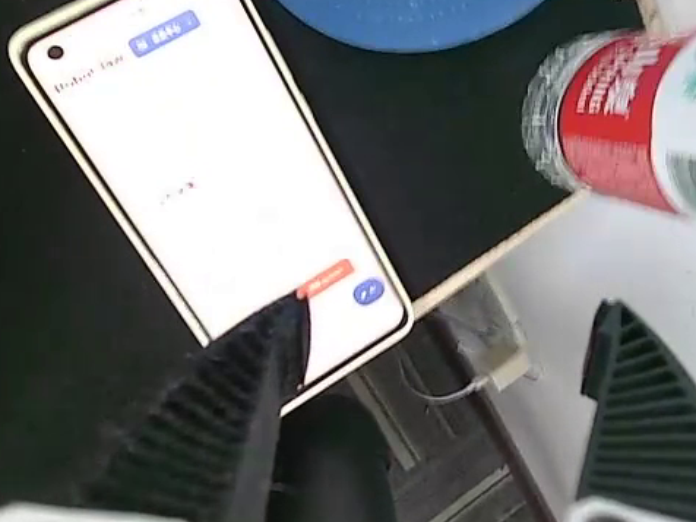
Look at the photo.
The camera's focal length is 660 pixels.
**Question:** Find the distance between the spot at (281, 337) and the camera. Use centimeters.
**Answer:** ~12.3 centimeters

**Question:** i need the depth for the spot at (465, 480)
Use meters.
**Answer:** ~1.303 meters

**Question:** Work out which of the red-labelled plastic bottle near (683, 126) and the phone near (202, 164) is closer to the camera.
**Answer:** The red-labelled plastic bottle

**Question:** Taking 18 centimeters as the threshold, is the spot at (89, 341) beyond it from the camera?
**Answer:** Yes

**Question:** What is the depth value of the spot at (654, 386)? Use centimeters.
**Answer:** ~10.0 centimeters

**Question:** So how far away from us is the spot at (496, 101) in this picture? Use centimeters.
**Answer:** ~27.5 centimeters

